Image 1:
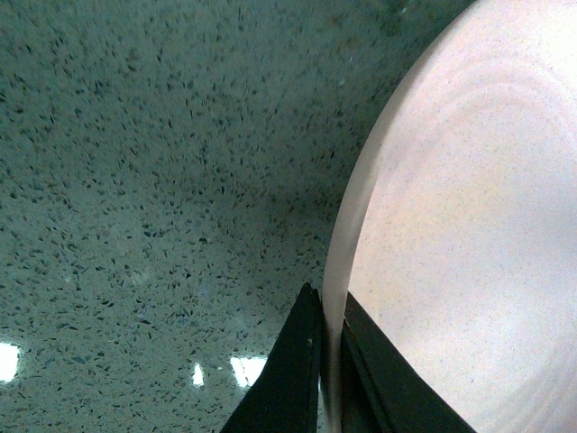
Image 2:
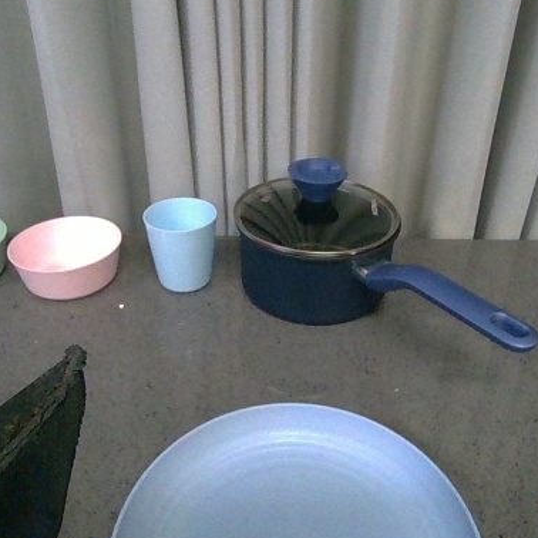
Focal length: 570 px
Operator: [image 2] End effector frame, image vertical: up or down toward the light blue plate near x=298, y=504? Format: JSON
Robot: {"estimate": "down"}
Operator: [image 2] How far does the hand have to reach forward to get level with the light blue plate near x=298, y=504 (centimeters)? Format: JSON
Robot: {"estimate_cm": 16.4}
